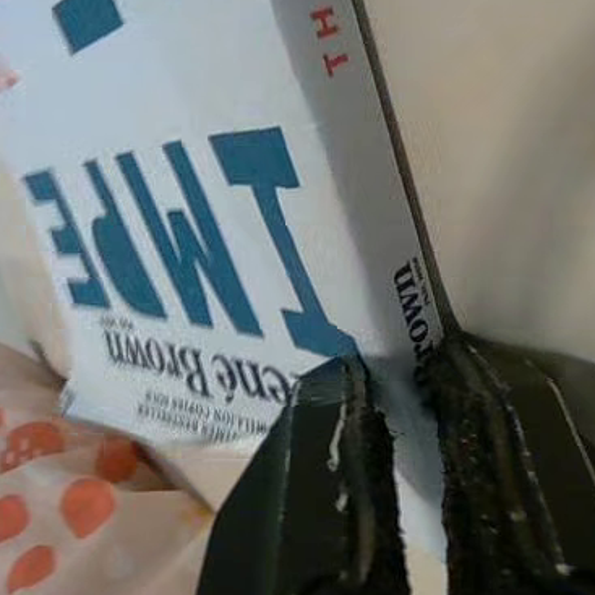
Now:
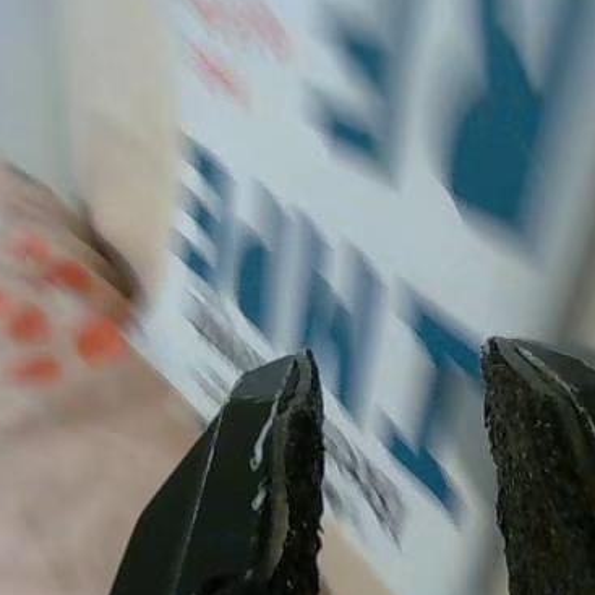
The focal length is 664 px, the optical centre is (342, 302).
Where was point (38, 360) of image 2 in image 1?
[29, 558]
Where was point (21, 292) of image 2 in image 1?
out of view
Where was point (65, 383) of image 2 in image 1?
[62, 569]
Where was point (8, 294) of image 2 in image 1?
out of view
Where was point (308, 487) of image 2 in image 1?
on the gripper
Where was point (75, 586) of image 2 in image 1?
out of view
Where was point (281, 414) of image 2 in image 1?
on the gripper
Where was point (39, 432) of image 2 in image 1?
out of view
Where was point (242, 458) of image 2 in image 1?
on the gripper
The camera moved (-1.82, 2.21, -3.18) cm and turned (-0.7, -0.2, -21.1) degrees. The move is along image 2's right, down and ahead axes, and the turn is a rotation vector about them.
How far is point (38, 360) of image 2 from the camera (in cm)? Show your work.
Same point in image 1: (29, 558)
Lens distortion: small
With the camera's turn undone = (29, 558) rotated by (0.7, 0.2, 21.1) degrees = (-36, 420)
Shift in x = -36 - 38 = -74 px
Pixels from centre = -36 - 342 = -378 px
Depth = (focal length · move right - pixels from centre · move ahead) / shift = (664 · (-1.82) - (-378) · (-3.18)) / (-74) = (-1208.48 - 1202.04) / (-74) = -2410.52 / (-74) = 32.6 cm
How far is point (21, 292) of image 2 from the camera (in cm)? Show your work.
Same point in image 1: out of view, so can't triangulate
Depth ≈ 36.9 cm
